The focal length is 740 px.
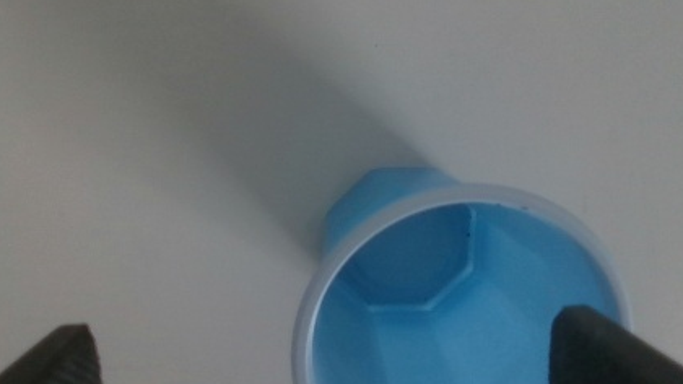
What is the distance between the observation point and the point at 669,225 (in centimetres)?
24.3

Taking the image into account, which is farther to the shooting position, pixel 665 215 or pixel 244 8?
pixel 665 215

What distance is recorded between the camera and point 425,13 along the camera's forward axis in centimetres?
22.0

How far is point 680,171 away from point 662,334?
5.5cm

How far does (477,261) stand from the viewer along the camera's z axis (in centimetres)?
22.9

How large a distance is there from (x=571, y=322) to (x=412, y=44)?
0.127 m

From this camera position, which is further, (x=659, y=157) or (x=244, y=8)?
(x=659, y=157)

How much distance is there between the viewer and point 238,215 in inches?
8.92

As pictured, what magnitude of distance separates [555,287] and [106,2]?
0.496ft

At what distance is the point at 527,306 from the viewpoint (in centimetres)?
21.0

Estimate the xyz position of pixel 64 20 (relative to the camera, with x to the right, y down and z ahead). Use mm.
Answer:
(-80, -49, 209)

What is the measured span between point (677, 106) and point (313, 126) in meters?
0.114

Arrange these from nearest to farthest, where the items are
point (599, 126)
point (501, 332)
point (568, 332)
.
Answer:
point (568, 332), point (501, 332), point (599, 126)

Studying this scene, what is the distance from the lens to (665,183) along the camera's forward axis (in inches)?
9.44

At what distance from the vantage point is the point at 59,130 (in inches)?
8.46

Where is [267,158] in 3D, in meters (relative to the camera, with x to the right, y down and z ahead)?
(-0.023, -0.010, 0.224)

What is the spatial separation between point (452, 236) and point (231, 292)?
0.071 meters

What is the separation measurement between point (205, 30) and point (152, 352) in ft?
0.335

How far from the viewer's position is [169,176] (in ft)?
0.727

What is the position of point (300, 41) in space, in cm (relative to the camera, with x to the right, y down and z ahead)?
(-1.2, -4.5, 21.8)

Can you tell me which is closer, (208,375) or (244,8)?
(244,8)

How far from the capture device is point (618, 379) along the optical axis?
0.097 m

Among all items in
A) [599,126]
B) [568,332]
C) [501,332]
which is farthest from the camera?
[599,126]
